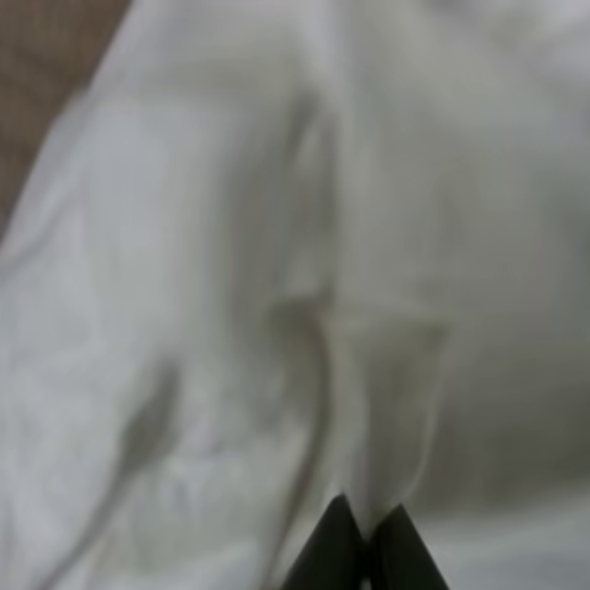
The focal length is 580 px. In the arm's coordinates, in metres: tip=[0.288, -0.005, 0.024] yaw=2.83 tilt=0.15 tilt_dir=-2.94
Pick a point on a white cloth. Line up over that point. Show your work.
White cloth: at (479, 259)
Going straight down, the gripper lands at: (344, 397)
Error right in the image ≈ 0.031 m
Error up in the image ≈ 0.032 m
Image right, in the arm's axes = (cos(yaw), sin(yaw)) = (cos(2.83), sin(2.83)) = (-0.952, 0.307)
Image up, in the arm's axes = (-sin(yaw), cos(yaw)) = (-0.307, -0.952)
Move = error right · image right + error up · image up = 0.031 · (-0.952, 0.307) + 0.032 · (-0.307, -0.952) = (-0.039, -0.021) m
Target = tip + move = (0.288, -0.005) + (-0.039, -0.021) = (0.249, -0.026) m
Distance to move = √((-0.039)² + (-0.021)²) = 0.044 m
Lined up before moving (within 0.02 m)? 0.044 ≥ 0.02, so no
